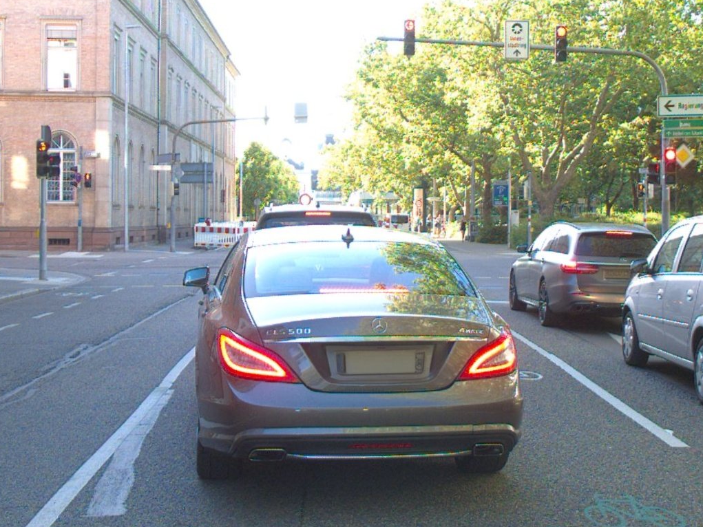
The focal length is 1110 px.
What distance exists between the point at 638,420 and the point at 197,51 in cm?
6315

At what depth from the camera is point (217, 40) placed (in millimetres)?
78361

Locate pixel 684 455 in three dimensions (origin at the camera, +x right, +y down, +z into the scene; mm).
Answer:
(2155, 1188, 7258)

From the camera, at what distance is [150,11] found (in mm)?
53252

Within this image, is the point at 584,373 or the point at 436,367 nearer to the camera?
the point at 436,367

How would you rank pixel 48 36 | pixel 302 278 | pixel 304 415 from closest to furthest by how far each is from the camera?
pixel 304 415 → pixel 302 278 → pixel 48 36

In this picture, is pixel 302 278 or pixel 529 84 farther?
pixel 529 84

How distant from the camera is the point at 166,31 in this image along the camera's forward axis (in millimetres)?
56227

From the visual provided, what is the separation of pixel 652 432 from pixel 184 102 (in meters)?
57.5

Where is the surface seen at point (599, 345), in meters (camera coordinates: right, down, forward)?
(3.06, 0.96, 13.74)

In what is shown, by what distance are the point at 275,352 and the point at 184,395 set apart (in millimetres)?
4273

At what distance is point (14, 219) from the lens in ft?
145

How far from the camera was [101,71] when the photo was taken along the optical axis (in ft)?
144

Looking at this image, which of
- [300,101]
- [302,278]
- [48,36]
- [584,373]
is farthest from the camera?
[300,101]

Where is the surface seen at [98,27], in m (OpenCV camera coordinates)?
(-10.02, -8.94, 43.80)

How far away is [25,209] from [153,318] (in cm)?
2905

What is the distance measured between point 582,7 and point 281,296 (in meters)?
41.5

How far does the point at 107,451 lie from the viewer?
290 inches

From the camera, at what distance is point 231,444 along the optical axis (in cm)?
573

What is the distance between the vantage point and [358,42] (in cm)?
7134

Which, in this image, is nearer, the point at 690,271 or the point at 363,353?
the point at 363,353

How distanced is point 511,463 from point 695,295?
4.16 m

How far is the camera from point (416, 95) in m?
65.8
